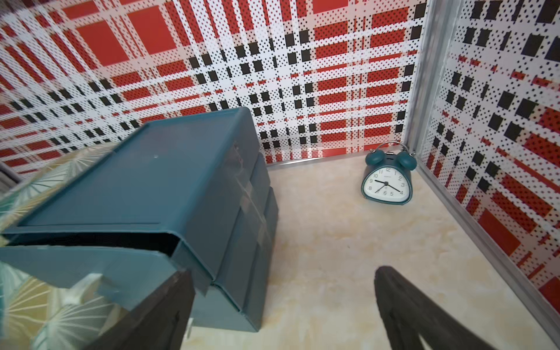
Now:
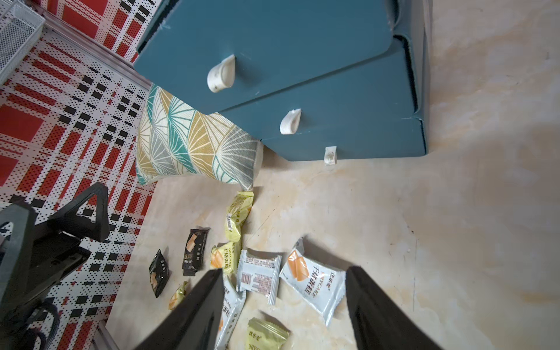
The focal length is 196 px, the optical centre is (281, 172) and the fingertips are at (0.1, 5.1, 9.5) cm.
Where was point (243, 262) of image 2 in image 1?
out of view
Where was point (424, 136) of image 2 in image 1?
[252, 323]
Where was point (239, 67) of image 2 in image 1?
[105, 278]
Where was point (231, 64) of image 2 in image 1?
[96, 282]
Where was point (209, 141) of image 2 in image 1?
[46, 303]
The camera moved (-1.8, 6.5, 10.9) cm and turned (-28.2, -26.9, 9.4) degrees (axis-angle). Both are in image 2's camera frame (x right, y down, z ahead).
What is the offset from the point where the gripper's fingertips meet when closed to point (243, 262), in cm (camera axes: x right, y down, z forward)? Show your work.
Match in image 1: out of view, so can't triangulate
Depth ≈ 30.0 cm
Right of the camera ≈ -5.9 cm
Down from the camera ≈ 12.9 cm
Offset = (right, down, depth) − fingertips = (-5.9, 12.9, 30.0) − (0.1, 5.1, 9.5) = (-6.0, 7.8, 20.5) cm
If I closed now, would that point be between the fingertips? no
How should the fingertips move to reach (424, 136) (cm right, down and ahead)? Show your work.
Match in image 1: (252, 323)
Lens distortion: small, but non-square pixels can throw off triangulation
Depth ≈ 17.8 cm
Right of the camera ≈ 13.0 cm
Down from the camera ≈ -3.0 cm
Offset = (right, down, depth) − fingertips = (13.0, -3.0, 17.8) − (0.1, 5.1, 9.5) = (12.9, -8.1, 8.3) cm
If I closed now, would that point be between the fingertips? no
